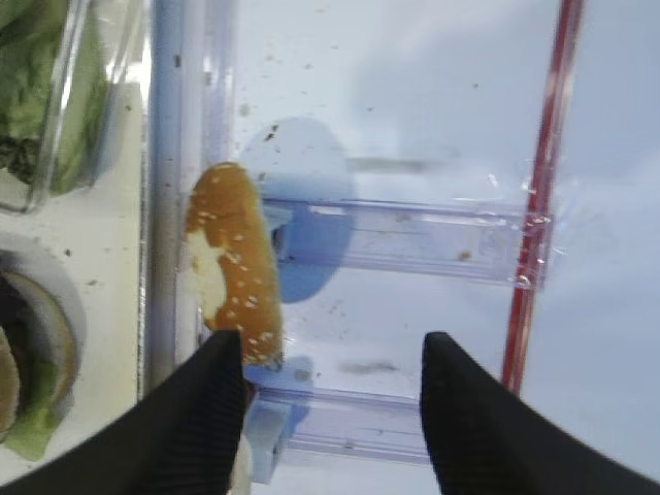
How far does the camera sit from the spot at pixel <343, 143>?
Looks like 256 mm.

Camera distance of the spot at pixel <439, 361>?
Depth: 102 mm.

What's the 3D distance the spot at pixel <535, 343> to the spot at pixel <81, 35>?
Roughly 275 mm.

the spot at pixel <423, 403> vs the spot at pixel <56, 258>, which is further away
That would be the spot at pixel <56, 258>.

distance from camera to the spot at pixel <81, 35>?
The spot at pixel <81, 35> sits about 249 mm away.

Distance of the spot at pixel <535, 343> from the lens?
Approximately 262 mm.

